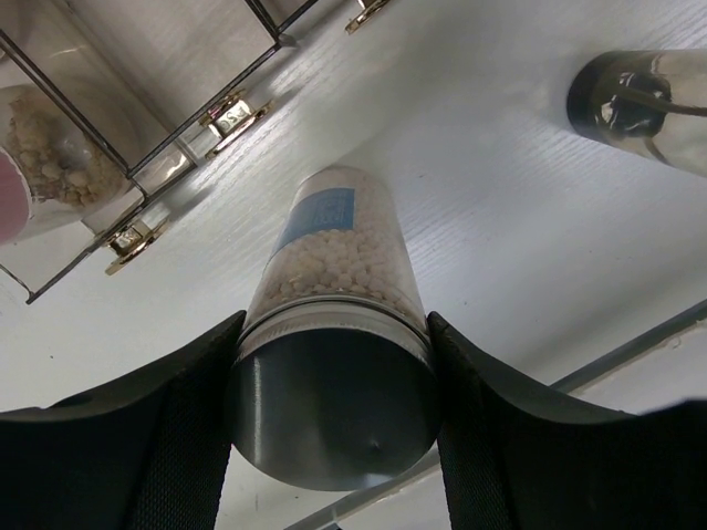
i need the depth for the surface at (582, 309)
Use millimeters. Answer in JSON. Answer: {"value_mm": 271}
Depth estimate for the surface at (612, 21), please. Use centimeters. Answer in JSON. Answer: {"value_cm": 20.3}
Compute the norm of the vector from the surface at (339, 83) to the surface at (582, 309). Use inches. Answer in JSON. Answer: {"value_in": 7.9}
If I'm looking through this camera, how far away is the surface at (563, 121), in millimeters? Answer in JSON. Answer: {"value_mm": 222}
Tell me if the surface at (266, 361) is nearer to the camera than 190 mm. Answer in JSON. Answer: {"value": true}
